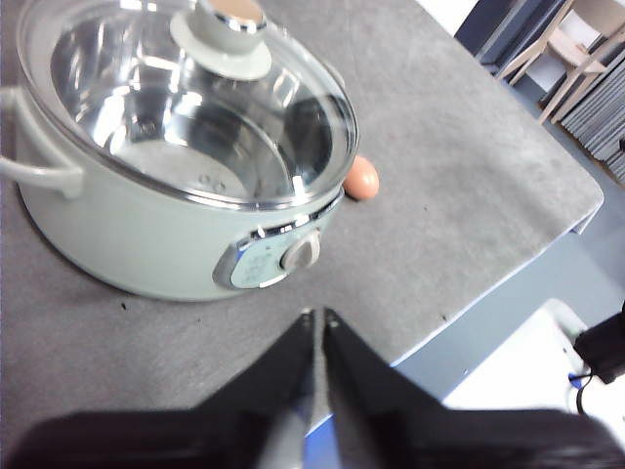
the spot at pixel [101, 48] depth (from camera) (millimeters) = 337
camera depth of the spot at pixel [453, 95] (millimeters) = 842
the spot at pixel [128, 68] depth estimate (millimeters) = 367
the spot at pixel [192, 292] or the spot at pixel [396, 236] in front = spot at pixel [192, 292]
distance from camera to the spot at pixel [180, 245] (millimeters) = 283
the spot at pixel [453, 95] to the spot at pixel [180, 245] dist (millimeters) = 709
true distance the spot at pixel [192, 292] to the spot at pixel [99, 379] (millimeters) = 84
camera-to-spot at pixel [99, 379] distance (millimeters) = 305
